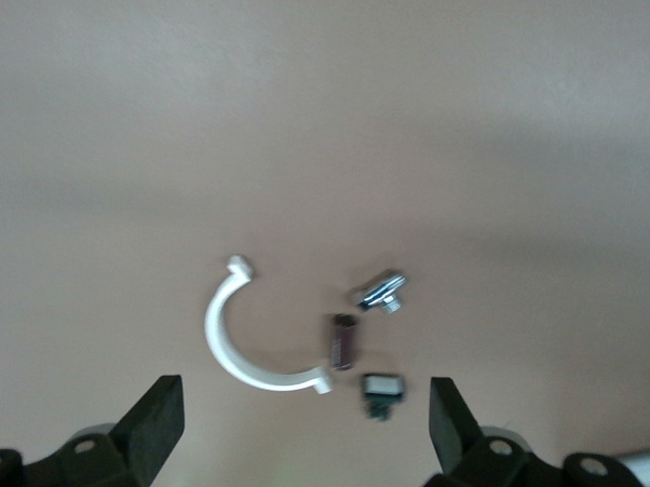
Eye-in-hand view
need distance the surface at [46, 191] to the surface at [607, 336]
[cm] 66.8 centimeters
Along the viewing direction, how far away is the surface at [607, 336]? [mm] 492 millimeters
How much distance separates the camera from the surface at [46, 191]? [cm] 46.3 centimeters
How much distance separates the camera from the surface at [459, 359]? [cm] 51.2 centimeters
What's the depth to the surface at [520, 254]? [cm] 46.1 centimeters
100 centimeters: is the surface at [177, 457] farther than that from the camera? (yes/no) No
